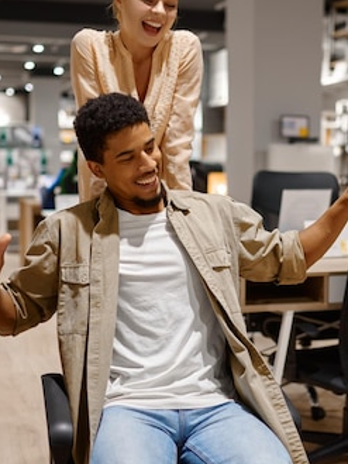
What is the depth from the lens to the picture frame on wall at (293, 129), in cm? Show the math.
Edge pixels: (279, 127), (310, 127)
Physical size parallel to the image plane ≈ 27.1 cm
Size in pixels = 310 − 279 = 31 px
Focal length ≈ 820 px
Distance from the camera = focal length × physical size ÷ size in pixels = 820 × 27.1 ÷ 31 = 716.8 cm
